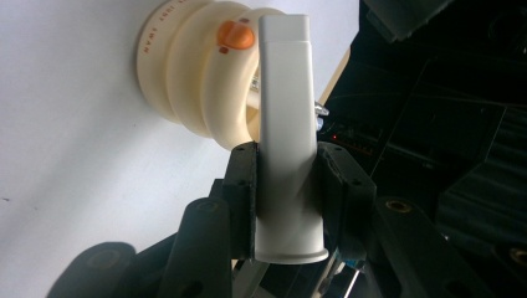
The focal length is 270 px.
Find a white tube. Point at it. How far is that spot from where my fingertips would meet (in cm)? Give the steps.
Where the fingertips would meet: pixel (284, 164), depth: about 11.2 cm
White tube: pixel (290, 229), depth: about 8.5 cm
Ahead = object depth - fingertip depth = 8.5 - 11.2 = -2.7 cm
Right of the fingertips: about 0.0 cm
Down from the fingertips: about 1.9 cm
Straight-line distance = sqrt(ahead^2 + right^2 + down^2) = sqrt((-2.7)^2 + 0.0^2 + 1.9^2) = 3.3 cm
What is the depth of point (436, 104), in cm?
142.7
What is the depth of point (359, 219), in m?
0.065
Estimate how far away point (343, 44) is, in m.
0.531
